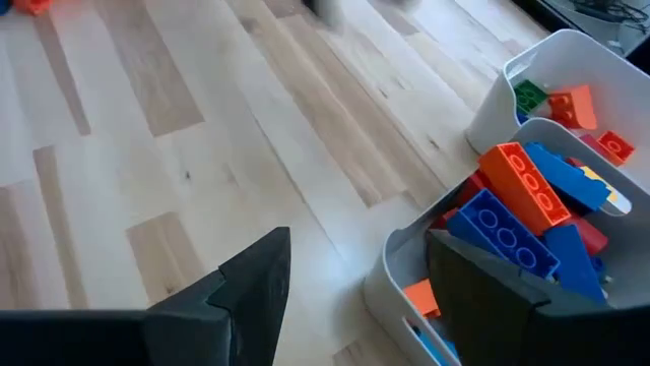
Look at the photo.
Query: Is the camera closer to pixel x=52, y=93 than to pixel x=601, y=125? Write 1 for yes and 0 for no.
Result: 1
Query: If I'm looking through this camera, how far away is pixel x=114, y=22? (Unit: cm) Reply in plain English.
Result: Somewhere near 35.2 centimeters.
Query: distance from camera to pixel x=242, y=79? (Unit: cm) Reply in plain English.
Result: Estimated at 33.8 centimeters.
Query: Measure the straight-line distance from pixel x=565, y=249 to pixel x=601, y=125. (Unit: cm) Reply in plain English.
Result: They're about 21.2 centimeters apart.
